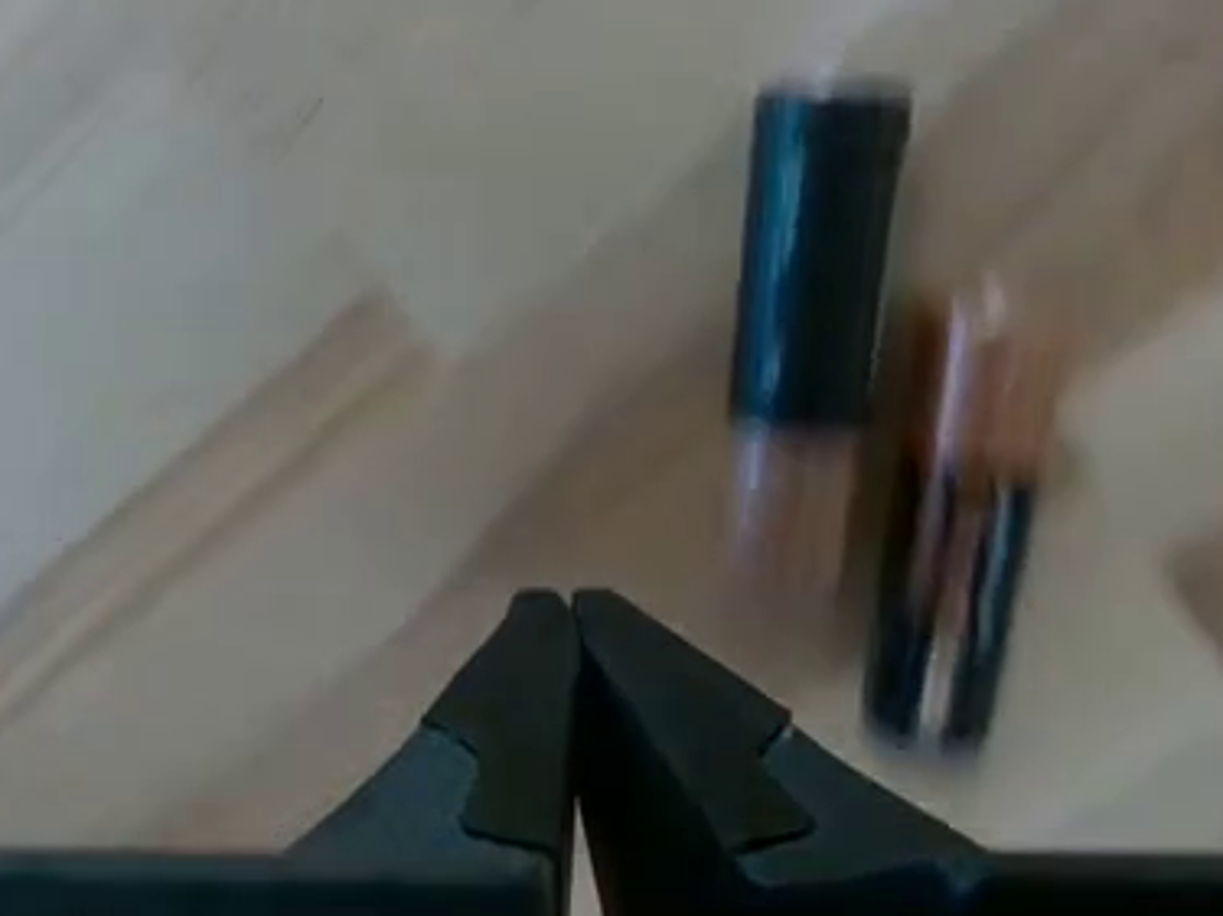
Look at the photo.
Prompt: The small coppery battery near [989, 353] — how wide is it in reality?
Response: approx. 0.6 inches

